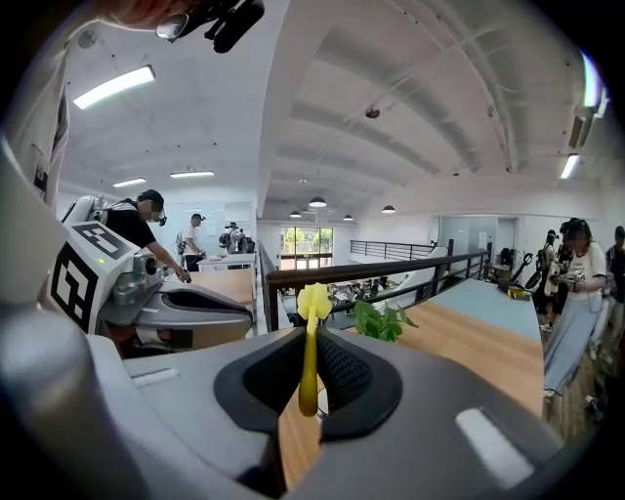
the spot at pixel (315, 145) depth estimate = 10.8 ft
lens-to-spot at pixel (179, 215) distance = 12.0 ft
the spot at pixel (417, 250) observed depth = 16.7 ft
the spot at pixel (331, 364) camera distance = 0.3 ft
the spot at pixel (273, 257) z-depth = 20.0 ft
